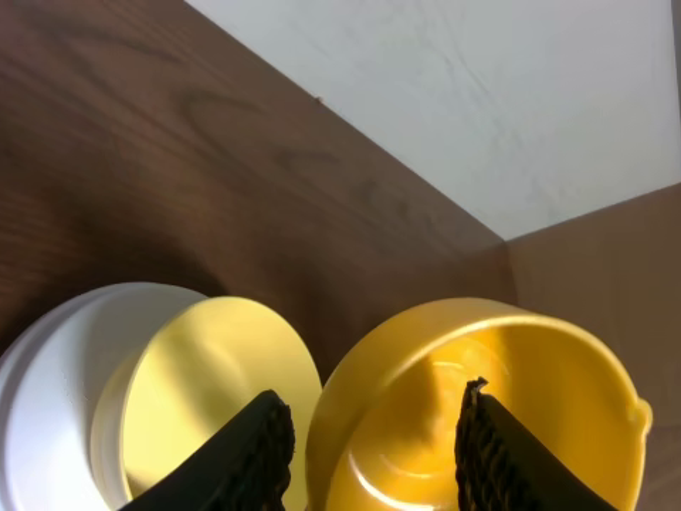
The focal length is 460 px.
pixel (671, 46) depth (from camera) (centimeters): 49.5
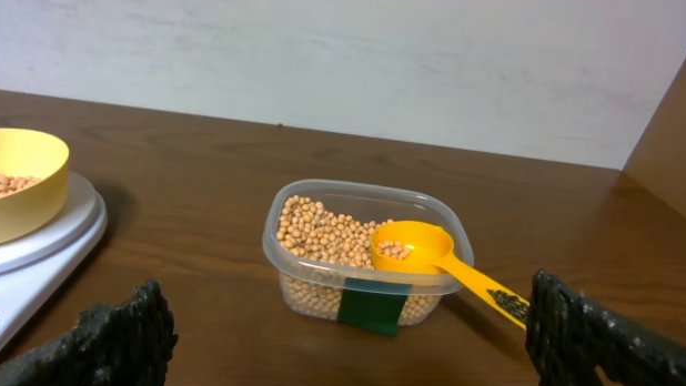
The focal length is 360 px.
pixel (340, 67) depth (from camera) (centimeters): 55.4
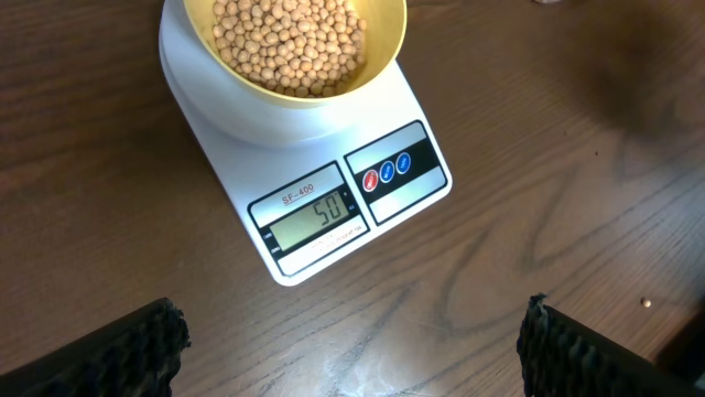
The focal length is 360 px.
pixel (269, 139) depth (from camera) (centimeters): 22.6
